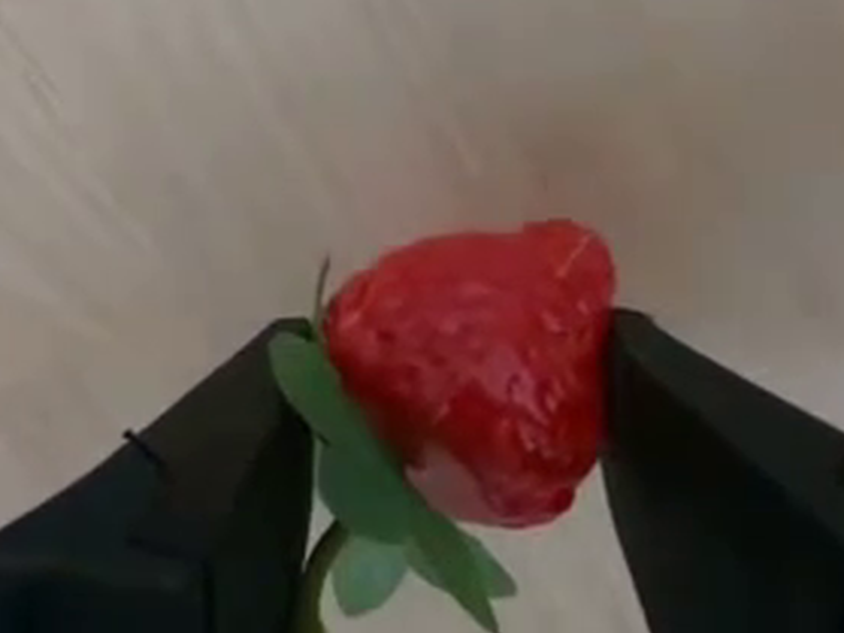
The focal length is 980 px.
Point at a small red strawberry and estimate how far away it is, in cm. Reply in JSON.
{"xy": [464, 325], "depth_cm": 9.5}
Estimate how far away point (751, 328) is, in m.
0.126
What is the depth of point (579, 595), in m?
0.138
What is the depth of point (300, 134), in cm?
12.7
